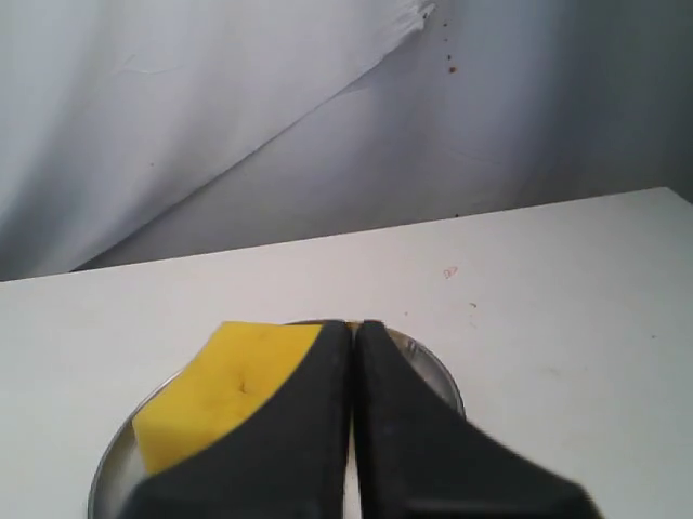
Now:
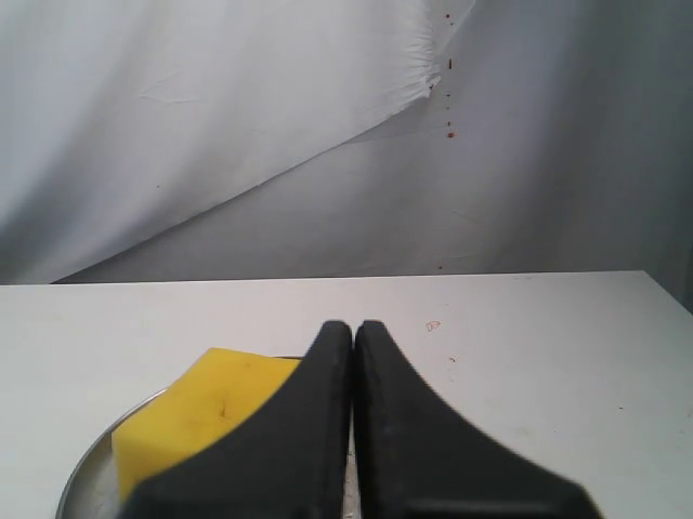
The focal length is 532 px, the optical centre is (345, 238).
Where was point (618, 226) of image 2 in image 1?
[635, 145]
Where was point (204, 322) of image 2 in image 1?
[216, 297]
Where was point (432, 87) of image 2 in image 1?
[426, 16]
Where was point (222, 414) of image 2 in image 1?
[241, 389]
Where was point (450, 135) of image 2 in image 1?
[452, 70]
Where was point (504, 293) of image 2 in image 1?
[521, 230]
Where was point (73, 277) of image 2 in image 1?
[83, 266]
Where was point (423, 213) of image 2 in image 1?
[429, 157]
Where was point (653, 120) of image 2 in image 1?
[663, 26]
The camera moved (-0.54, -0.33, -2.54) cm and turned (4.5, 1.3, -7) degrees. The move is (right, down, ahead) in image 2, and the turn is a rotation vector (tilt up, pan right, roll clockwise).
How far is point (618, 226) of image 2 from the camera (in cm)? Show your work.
Same point in image 1: (635, 145)
Lens distortion: small
With the camera's turn undone = (635, 145) rotated by (-4.5, -1.3, 7) degrees = (624, 223)
Disparity in x = 624 - 618 = 6 px, too small to triangulate
Estimated depth ≈ 83.1 cm
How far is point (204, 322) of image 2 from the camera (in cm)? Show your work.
Same point in image 1: (216, 297)
Lens distortion: small
With the camera's turn undone = (216, 297) rotated by (-4.5, -1.3, 7) degrees = (193, 323)
Disparity in x = 193 - 204 = -11 px
Pixels from centre = 193 - 345 = -152 px
Depth = (focal length * move right - pixels from centre * move ahead) / disparity = (532 * (-0.54) - (-152) * (-2.54)) / (-11) = (-287.28 - 386.08) / (-11) = -673.36 / (-11) = 61.2 cm
